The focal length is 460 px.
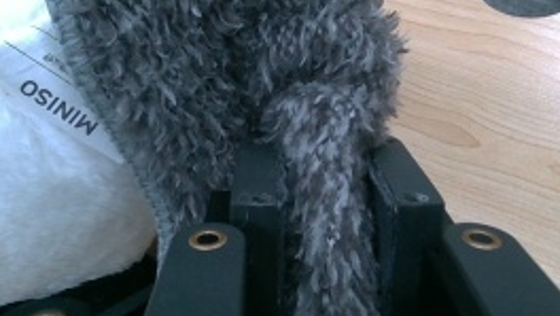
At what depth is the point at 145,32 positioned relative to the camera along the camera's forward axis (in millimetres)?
96

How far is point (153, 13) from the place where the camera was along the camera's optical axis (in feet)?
0.318

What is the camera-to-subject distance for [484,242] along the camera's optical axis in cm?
7.3

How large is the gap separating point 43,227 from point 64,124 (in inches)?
1.56

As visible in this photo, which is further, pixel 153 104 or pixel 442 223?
pixel 153 104

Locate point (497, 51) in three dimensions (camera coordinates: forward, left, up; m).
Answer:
(0.224, -0.107, 0.052)

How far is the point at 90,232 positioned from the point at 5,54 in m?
0.051

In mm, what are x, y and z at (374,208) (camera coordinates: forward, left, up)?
(84, -17, -9)

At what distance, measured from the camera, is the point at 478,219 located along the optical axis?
0.184m

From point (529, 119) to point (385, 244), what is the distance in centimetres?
15.6

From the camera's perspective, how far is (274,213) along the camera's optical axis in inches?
2.99

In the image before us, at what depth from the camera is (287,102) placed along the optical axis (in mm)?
95

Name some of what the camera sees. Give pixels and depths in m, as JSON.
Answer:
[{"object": "grey cloth", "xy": [223, 22], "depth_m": 0.102}]

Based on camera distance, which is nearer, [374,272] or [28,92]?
[374,272]

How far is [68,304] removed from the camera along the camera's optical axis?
0.062 m

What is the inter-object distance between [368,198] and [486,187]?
12.4cm

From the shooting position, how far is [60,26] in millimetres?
92

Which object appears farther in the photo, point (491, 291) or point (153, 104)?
point (153, 104)
